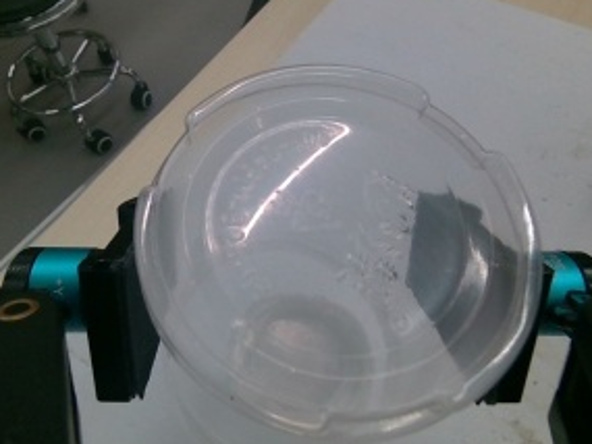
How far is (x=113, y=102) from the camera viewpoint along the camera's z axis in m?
1.30

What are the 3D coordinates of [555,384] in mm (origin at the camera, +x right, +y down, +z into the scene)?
(175, 110, 321)

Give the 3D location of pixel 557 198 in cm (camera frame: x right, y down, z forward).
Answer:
(21.5, -2.0, 39.3)

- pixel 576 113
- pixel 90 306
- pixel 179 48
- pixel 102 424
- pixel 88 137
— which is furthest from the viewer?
pixel 179 48

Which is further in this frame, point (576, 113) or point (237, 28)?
point (237, 28)

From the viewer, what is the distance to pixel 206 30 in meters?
1.44

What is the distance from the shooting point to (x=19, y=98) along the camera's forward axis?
3.988 feet

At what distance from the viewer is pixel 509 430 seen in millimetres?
307

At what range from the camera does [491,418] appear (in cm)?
31.0

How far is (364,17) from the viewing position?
0.50 meters

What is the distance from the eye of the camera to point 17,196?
46.20 inches

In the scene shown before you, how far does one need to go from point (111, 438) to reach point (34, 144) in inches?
47.83

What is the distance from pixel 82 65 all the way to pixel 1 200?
1.537 ft

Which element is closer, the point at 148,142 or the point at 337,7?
the point at 148,142

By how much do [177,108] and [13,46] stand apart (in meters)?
1.39

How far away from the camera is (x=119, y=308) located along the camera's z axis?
3.08 inches

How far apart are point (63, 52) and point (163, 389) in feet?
4.14

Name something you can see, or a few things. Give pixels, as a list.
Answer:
- clear cup (339,245)
